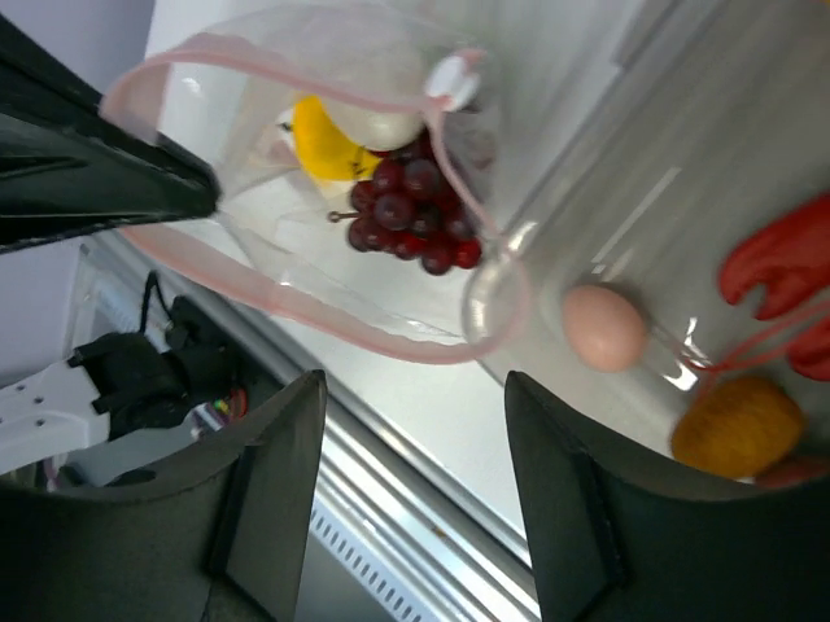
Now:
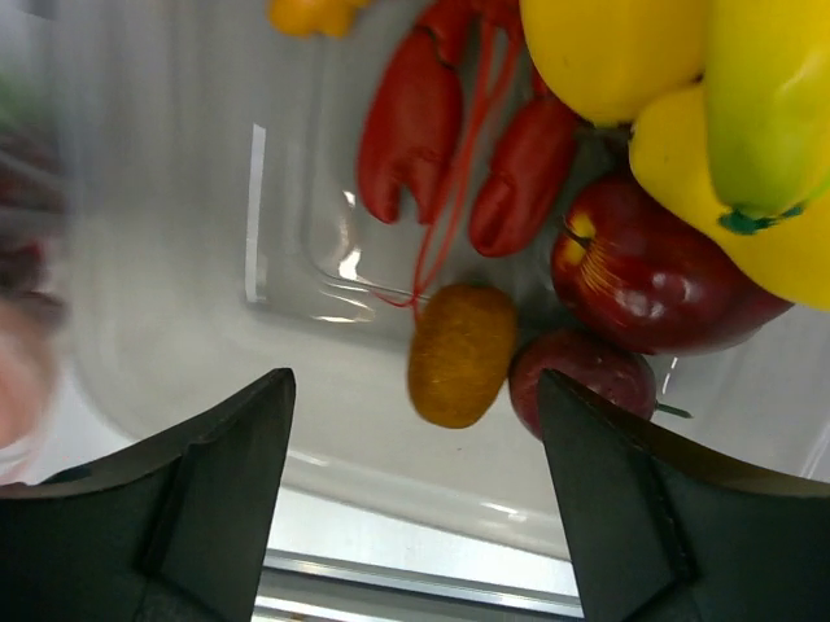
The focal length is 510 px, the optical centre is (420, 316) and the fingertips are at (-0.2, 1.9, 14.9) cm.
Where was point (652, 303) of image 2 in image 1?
out of view
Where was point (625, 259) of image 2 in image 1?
out of view
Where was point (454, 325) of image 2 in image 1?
[755, 411]
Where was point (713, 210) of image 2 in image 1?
out of view
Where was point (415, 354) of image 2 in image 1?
[706, 412]
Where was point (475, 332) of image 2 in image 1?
[771, 427]
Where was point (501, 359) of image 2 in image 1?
[773, 455]
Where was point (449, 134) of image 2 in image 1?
out of view
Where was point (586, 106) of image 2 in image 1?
out of view
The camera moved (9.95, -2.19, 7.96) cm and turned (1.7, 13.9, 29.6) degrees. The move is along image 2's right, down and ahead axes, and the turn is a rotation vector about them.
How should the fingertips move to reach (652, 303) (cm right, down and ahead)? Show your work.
In image 1: out of view, so can't triangulate
Depth ≈ 18.1 cm
Right of the camera = (x − centre x) × depth / focal length = (652 − 420) × 18.1 / 510 = 8.2 cm
Down from the camera = (y − centre y) × depth / focal length = (303 − 316) × 18.1 / 510 = -0.5 cm
Offset = (right, down, depth) − fingertips = (8.2, -0.5, 18.1) − (-0.2, 1.9, 14.9) = (8.4, -2.4, 3.2) cm
Between the fingers? no
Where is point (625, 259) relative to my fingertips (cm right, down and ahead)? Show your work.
In image 1: out of view, so can't triangulate
Depth ≈ 18.0 cm
Right of the camera = (x − centre x) × depth / focal length = (625 − 420) × 18.0 / 510 = 7.2 cm
Down from the camera = (y − centre y) × depth / focal length = (259 − 316) × 18.0 / 510 = -2.0 cm
Offset = (right, down, depth) − fingertips = (7.2, -2.0, 18.0) − (-0.2, 1.9, 14.9) = (7.4, -3.9, 3.1) cm
Between the fingers? no
